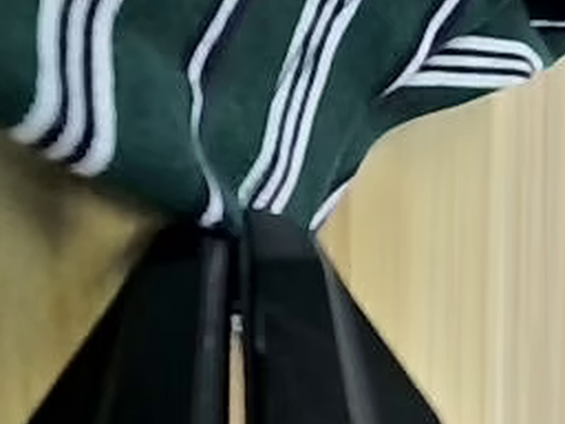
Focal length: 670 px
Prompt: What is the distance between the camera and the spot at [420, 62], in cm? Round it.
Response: 14 cm.

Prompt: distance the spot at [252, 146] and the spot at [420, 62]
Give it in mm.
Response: 52 mm.

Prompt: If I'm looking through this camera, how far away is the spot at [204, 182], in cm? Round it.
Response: 9 cm.

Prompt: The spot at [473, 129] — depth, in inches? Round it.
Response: 8 in.

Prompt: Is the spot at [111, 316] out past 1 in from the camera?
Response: Yes.

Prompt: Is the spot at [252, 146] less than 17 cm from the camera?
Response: Yes.

